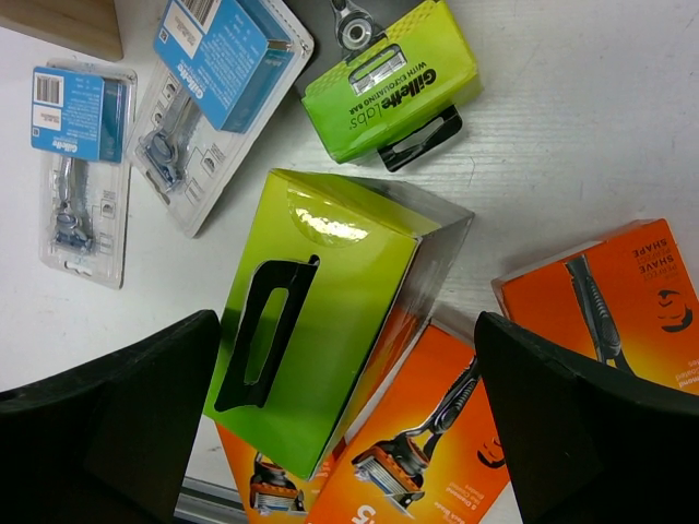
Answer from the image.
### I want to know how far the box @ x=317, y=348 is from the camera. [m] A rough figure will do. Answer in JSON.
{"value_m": 0.14}

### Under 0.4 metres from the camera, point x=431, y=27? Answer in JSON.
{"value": true}

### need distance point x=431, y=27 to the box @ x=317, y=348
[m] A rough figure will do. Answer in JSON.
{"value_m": 0.19}

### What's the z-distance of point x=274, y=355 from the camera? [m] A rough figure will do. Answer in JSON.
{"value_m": 0.14}

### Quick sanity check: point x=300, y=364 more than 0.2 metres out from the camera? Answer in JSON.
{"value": false}

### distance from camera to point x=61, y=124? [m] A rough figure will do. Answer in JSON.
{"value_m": 0.37}

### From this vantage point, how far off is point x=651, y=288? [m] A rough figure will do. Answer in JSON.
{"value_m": 0.24}

